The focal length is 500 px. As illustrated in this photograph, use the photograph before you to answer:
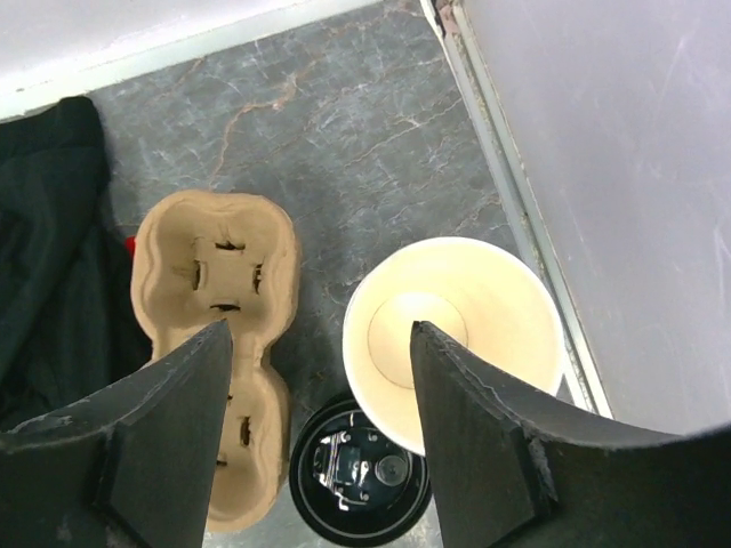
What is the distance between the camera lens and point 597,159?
34.8cm

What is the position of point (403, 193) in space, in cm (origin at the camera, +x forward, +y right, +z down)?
(41.0, 3.0, -6.6)

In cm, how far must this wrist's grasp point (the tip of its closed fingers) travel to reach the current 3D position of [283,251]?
17.6

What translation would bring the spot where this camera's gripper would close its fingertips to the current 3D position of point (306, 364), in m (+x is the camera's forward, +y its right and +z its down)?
(0.240, -0.033, 0.055)

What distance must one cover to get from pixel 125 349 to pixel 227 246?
10.5 centimetres

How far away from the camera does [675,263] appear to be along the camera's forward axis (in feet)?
1.008

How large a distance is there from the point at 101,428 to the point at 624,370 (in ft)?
1.360

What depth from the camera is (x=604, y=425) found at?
7.5cm

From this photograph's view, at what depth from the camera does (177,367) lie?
0.101m

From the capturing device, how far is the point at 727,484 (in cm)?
3.9

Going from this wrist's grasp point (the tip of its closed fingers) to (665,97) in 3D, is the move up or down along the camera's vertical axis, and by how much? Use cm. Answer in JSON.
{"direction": "up", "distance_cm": 11.1}

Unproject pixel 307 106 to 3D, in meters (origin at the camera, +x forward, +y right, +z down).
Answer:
(0.416, -0.050, -0.142)

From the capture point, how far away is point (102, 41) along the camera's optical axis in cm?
40.0

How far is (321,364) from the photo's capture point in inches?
15.32

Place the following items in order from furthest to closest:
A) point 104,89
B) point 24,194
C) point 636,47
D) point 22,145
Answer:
point 104,89 > point 22,145 > point 24,194 > point 636,47

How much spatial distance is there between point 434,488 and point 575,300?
0.355 meters

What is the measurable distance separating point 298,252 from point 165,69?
0.748 ft

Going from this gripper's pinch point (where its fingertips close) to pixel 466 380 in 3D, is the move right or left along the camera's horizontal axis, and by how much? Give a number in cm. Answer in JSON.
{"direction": "right", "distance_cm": 3.3}

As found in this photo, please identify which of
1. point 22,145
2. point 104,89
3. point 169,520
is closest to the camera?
point 169,520

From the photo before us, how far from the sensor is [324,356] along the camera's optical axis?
15.35 inches

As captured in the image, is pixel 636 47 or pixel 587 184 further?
pixel 587 184

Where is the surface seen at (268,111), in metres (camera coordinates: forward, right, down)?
(0.414, -0.083, -0.138)

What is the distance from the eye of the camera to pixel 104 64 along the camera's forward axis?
1.363ft

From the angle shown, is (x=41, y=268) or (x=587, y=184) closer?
(x=41, y=268)

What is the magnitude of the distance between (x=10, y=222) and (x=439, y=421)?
0.360 m

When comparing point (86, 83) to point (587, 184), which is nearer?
point (587, 184)

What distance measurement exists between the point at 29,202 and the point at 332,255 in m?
0.229
